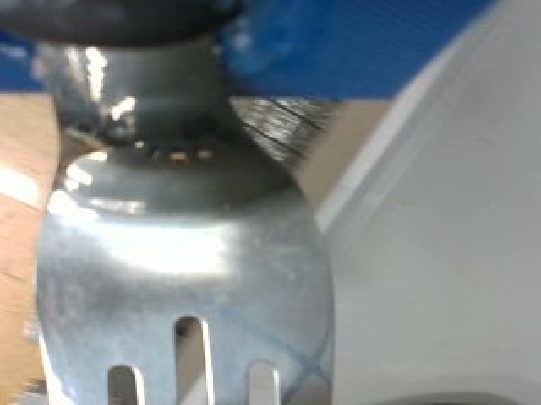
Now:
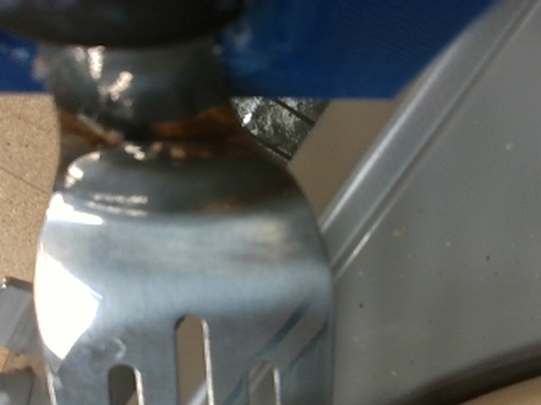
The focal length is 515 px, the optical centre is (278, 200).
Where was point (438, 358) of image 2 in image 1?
out of view
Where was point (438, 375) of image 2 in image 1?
out of view
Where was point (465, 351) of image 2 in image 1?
out of view
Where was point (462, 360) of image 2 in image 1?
out of view
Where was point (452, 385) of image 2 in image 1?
out of view
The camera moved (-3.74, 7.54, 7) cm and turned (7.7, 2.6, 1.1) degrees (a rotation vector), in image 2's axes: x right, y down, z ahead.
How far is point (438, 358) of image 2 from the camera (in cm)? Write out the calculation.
In image 1: out of view, so can't triangulate
Depth by eye: about 13.0 cm
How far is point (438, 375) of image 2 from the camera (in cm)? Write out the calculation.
In image 1: out of view, so can't triangulate
Depth by eye: about 13.2 cm
